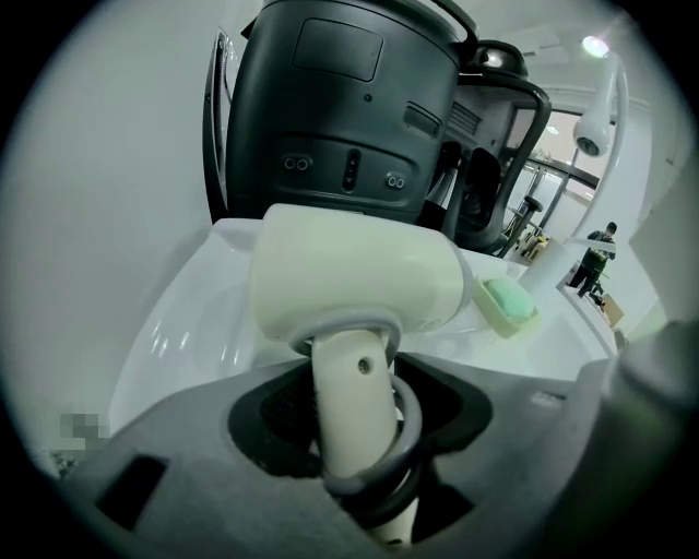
Please tell me the depth of pixel (243,264) as seen from the camera. Answer in centimetres. Round it. Answer in JSON.
Answer: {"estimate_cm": 12}
Taking depth into account, what's the distance between pixel (294,345) and pixel (243,264) in centimetres? Round it. Answer in JSON.
Answer: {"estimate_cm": 9}
Is pixel (386,153) further away from the camera than pixel (501,214)? Answer in JSON.
Answer: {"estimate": false}
What's the depth of pixel (379,400) in this frame in centimetres? Round it. Answer in JSON.
Answer: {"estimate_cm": 7}
How far from pixel (501,214) is pixel (260,210) in centimetres? Round it. Answer in JSON.
Answer: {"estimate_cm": 79}
Distance between pixel (344,302) and pixel (386,153) please
Answer in centimetres. Round it. Answer in JSON.
Answer: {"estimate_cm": 40}
Compute the depth of pixel (344,302) in camera coordinates. Answer in centimetres. Round it. Answer in JSON.
Answer: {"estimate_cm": 8}
